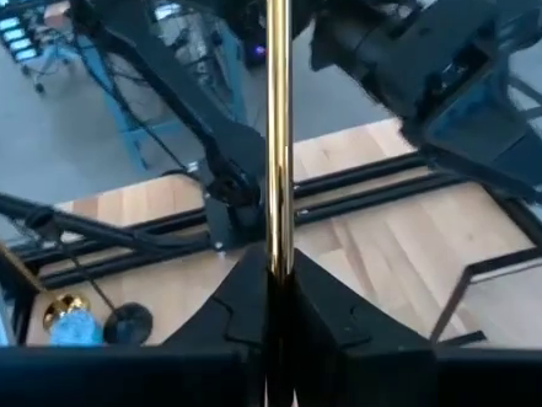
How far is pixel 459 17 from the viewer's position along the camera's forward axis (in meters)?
0.21

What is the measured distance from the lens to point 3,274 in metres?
0.54

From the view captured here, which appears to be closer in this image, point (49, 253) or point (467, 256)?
point (467, 256)

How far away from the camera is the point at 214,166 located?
1.724 ft

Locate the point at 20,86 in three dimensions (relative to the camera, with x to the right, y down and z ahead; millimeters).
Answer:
(-1852, -862, 2773)

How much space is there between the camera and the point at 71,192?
6.414 ft

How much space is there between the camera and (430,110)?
23.4 centimetres

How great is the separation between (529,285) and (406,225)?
241mm

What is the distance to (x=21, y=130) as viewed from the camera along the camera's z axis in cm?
239.1

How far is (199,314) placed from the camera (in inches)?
2.66

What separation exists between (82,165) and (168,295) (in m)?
1.79

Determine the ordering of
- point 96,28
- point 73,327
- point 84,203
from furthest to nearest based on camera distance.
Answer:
point 84,203 → point 73,327 → point 96,28

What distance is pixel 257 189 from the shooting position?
0.54 metres

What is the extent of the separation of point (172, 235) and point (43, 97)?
259.4 centimetres

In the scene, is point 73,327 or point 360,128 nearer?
point 73,327

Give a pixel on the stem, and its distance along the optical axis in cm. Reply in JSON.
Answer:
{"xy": [277, 126], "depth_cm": 9.0}

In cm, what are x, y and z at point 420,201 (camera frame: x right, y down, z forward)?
(23.0, -0.4, 63.4)

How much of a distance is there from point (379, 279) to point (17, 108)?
2.86 m
